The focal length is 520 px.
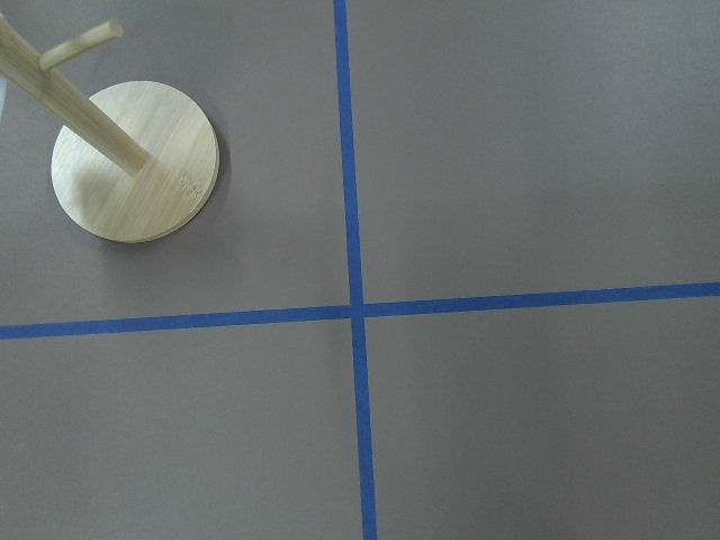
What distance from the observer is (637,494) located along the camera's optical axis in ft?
1.202

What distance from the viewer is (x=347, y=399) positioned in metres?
0.382

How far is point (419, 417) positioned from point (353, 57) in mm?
284

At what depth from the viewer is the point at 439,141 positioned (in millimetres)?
407

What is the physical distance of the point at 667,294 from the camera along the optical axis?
0.386 metres

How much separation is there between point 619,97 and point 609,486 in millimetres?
292

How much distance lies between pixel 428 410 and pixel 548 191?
188 millimetres

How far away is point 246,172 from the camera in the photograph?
0.408 meters

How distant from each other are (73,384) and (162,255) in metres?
0.115

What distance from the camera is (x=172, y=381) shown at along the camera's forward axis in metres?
0.387

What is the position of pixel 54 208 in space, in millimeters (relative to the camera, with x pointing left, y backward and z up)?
(239, -409, 50)

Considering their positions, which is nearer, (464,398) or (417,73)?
(464,398)

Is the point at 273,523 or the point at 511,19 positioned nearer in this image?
the point at 273,523

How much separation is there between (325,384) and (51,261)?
232mm

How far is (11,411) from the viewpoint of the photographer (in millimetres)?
387

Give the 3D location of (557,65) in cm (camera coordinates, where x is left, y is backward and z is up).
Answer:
(-15.5, -41.3, 16.4)

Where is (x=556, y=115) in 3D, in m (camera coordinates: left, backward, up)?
(-0.152, -0.407, 0.123)

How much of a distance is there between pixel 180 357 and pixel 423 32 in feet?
1.040

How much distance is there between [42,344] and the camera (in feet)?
1.292

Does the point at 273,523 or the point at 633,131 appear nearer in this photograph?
the point at 273,523

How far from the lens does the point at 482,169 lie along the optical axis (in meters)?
0.403
